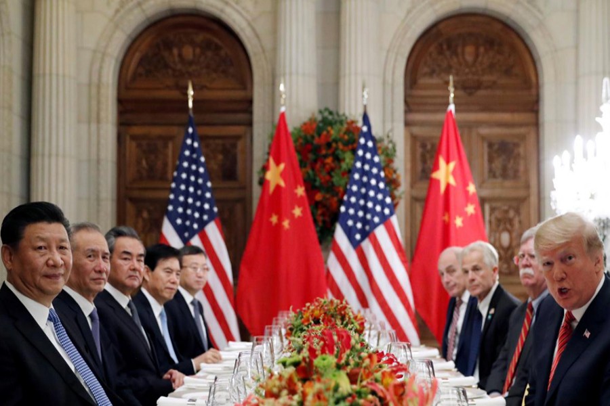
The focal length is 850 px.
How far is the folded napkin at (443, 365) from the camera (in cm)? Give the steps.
Edges: (433, 365), (454, 364)
Physical size ~ 13.3 cm
Apparent size = sqrt((454 - 433)**2 + (365 - 364)**2) = 21 px
Depth = focal length * physical size / apparent size = 850 * 13.3 / 21 = 538.3 cm
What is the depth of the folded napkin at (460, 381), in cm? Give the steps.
Edges: (439, 381), (476, 381)
Physical size ~ 19.8 cm
Apparent size = 476 - 439 = 37 px
Depth = focal length * physical size / apparent size = 850 * 19.8 / 37 = 454.9 cm
